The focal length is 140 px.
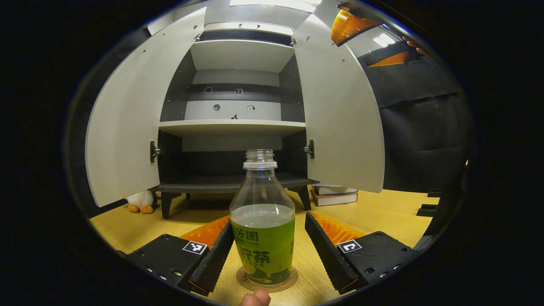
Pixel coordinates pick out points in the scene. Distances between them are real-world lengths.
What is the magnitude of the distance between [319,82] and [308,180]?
0.356m

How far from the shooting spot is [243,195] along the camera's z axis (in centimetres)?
11.7

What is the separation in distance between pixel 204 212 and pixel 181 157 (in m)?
0.294

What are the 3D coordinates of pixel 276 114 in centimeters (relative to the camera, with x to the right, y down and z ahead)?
(0.8, -24.2, 69.4)

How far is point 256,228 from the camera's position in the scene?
0.329 ft

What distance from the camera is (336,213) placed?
42.6 cm

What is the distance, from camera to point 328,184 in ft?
1.737

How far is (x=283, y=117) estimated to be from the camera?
661 mm

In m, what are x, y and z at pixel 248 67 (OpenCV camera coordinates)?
(-0.141, -0.542, 0.589)

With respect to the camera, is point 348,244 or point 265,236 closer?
point 348,244

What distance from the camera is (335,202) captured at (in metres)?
0.511

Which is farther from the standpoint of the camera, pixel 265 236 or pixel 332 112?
pixel 332 112

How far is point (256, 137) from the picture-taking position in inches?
25.28

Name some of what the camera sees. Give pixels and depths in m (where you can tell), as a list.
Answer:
- cabinet (233, 128): 0.422 m
- round cork coaster (287, 282)
- plush toy (141, 200)
- clear bottle (262, 230)

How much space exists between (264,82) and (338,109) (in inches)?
20.61

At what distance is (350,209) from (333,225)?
1.434ft

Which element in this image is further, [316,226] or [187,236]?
[316,226]

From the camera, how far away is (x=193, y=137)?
533 mm
